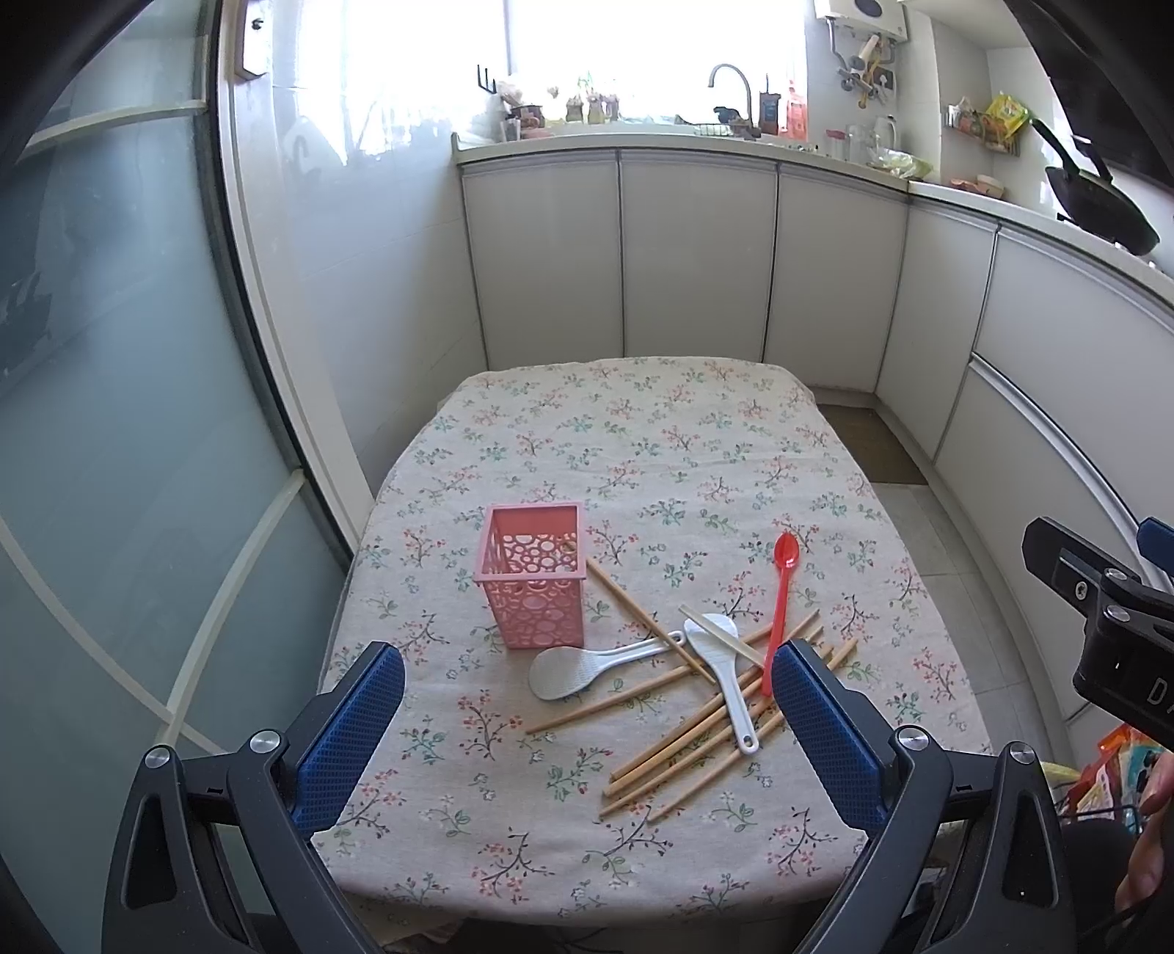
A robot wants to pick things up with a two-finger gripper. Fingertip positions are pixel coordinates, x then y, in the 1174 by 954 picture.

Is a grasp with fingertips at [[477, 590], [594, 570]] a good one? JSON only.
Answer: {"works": true}

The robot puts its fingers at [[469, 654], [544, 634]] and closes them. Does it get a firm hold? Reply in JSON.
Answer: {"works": false, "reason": "misses"}

